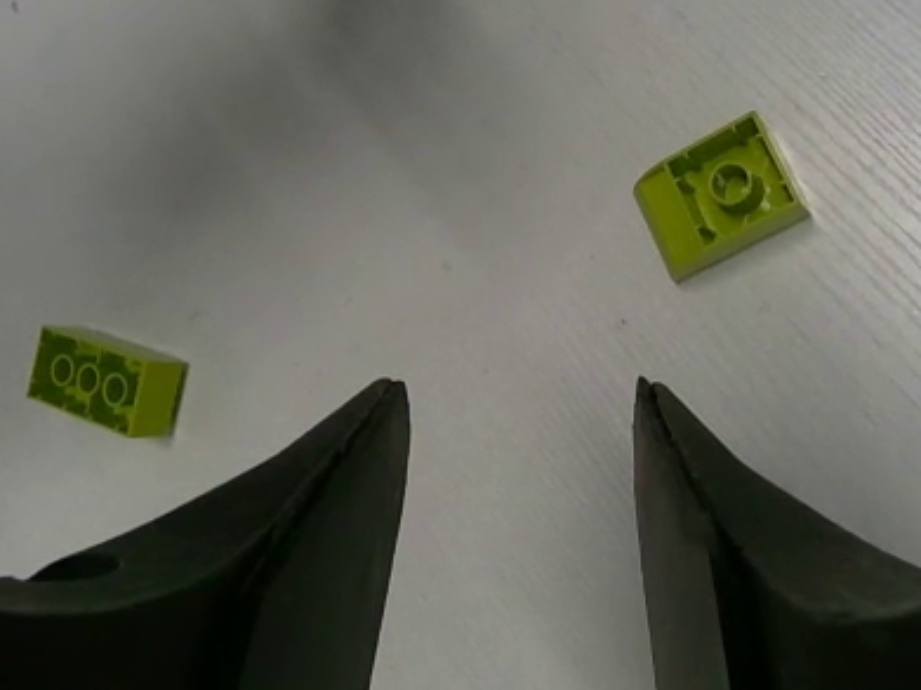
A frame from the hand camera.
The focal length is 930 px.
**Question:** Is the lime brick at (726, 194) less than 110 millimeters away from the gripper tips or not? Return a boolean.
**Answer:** False

